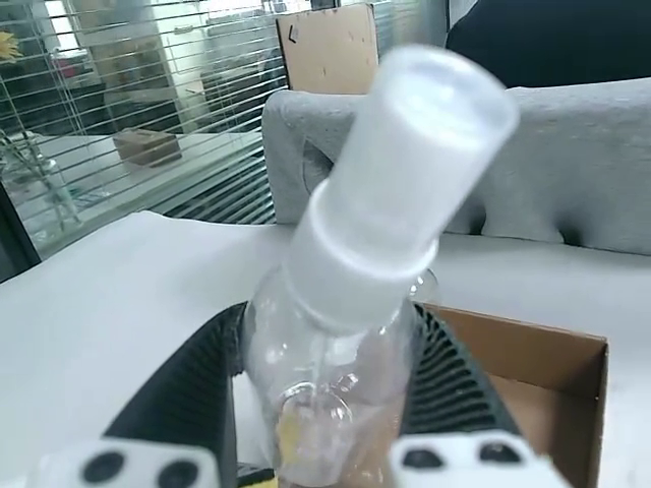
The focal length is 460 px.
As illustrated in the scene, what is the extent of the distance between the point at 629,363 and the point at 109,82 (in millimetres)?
784

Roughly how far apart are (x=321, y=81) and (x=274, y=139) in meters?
0.707

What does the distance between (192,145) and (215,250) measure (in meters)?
0.344

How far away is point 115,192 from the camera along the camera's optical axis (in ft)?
2.459

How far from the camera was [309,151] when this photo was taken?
45.2 cm

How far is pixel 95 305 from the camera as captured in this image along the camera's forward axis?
1.705 feet

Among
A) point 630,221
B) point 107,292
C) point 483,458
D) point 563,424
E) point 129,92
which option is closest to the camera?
point 483,458

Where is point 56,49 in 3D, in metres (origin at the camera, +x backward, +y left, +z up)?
(-0.670, 0.406, 0.285)

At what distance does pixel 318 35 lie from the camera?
1.075 metres

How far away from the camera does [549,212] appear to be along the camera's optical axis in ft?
1.395

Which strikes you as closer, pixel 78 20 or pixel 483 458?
pixel 483 458

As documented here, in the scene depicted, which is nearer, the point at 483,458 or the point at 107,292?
the point at 483,458

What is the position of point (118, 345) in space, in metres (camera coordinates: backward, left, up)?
(-0.449, 0.210, -0.099)

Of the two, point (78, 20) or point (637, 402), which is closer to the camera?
point (637, 402)

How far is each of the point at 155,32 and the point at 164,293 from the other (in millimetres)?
510

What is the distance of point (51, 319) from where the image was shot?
1.659ft

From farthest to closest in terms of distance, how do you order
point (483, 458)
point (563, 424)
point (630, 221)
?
point (630, 221) → point (563, 424) → point (483, 458)

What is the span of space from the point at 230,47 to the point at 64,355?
27.32 inches

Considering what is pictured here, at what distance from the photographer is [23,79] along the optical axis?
0.642 meters

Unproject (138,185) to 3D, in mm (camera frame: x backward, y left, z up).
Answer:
(-780, 331, 100)

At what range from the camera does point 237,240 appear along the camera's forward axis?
613 mm

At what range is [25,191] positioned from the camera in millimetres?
642

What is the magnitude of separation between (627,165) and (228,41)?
0.791 m
